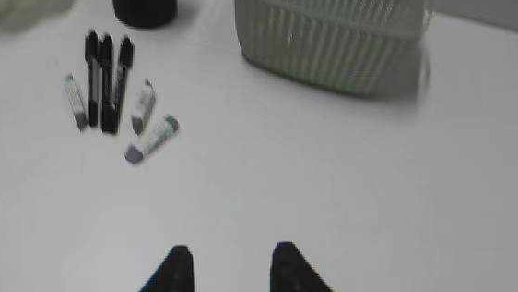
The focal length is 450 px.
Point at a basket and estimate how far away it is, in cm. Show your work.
Location: (334, 29)
Edges: (238, 39), (422, 39)
Size in the image = 422 - 238 = 184 px
Real size: about 18.9 cm
Depth = focal length * real size / size in the image = 450 * 18.9 / 184 = 46.2 cm
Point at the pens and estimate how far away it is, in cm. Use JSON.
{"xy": [106, 79], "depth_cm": 47.2}
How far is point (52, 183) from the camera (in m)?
0.403
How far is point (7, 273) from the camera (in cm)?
35.4
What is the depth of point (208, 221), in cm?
39.5
